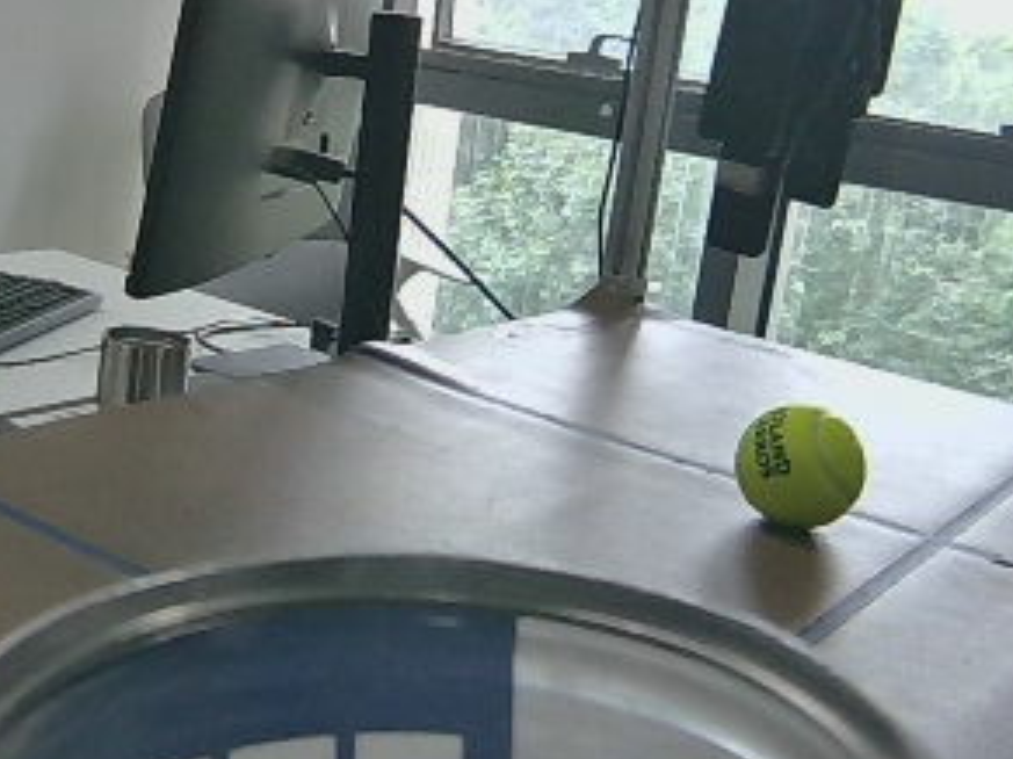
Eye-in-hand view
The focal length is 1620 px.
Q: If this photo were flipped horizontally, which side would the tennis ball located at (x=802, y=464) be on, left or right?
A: Left.
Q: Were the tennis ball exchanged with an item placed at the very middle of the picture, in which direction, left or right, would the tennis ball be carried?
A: Left.
